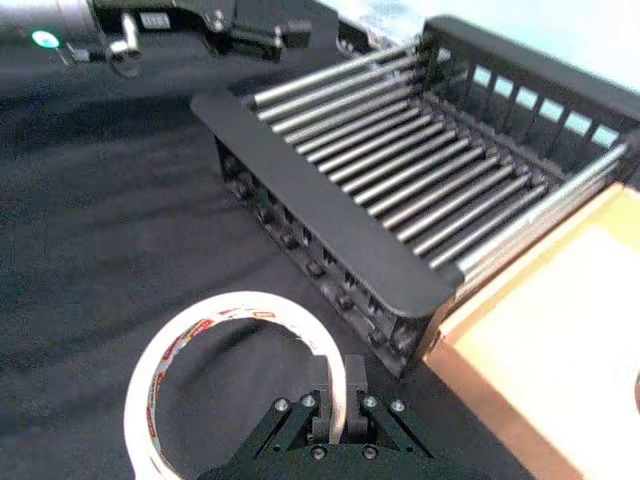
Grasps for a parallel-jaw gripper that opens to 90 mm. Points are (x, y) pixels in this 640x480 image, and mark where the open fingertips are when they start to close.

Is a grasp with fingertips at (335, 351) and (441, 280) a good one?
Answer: No

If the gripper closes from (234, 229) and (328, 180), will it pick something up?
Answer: Yes

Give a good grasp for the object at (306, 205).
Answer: [[235, 244], [374, 212]]

